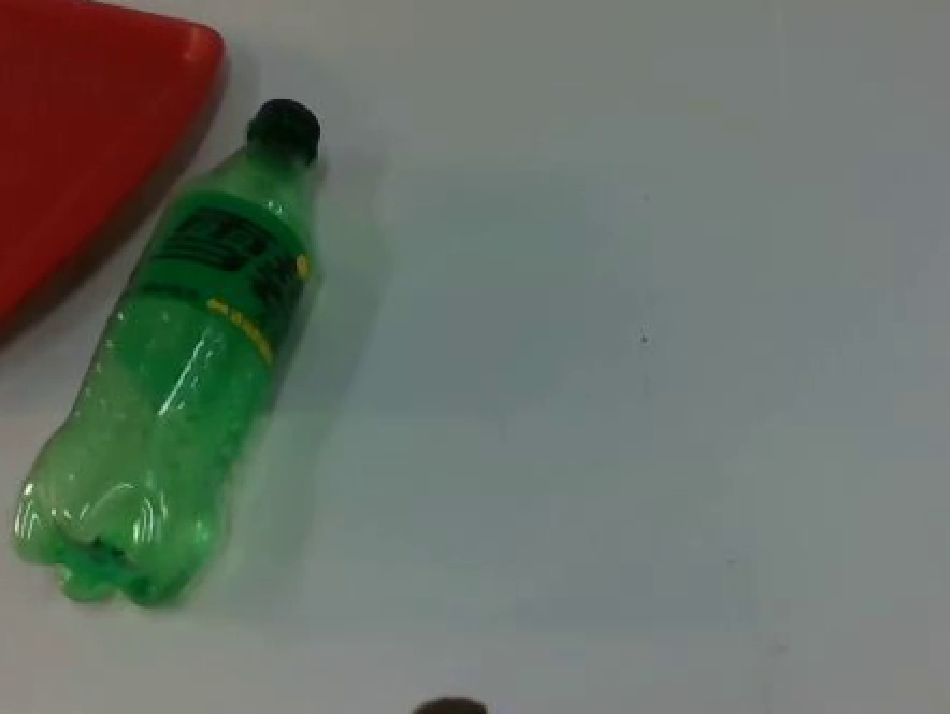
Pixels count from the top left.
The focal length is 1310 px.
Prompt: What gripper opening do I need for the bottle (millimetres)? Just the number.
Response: 63

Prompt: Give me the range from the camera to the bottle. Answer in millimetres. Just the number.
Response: 441

